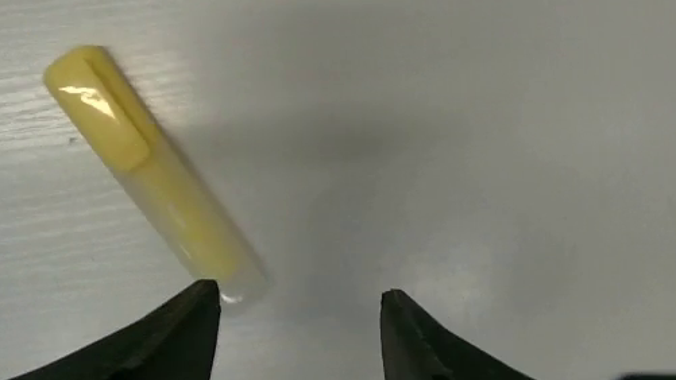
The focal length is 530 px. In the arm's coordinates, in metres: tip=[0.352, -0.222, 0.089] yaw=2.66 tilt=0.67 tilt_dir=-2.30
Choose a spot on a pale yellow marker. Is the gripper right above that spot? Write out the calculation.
Pale yellow marker: pixel (85, 82)
Going straight down, the gripper lands at: (270, 233)
Error right in the picture: about -0.065 m
Error up in the picture: about 0.059 m
Picture right, in the arm's axes = (cos(yaw), sin(yaw)) = (cos(2.66), sin(2.66)) = (-0.886, 0.463)
Picture up, in the arm's axes = (-sin(yaw), cos(yaw)) = (-0.463, -0.886)
Move = error right * picture right + error up * picture up = -0.065 * (-0.886, 0.463) + 0.059 * (-0.463, -0.886) = (0.030, -0.082) m
Target = tip + move = (0.352, -0.222) + (0.030, -0.082) = (0.382, -0.304) m
Distance to move = sqrt(0.030^2 + (-0.082)^2) = 0.087 m
Lined up (within 0.02 m)? 0.087 >= 0.02, so no
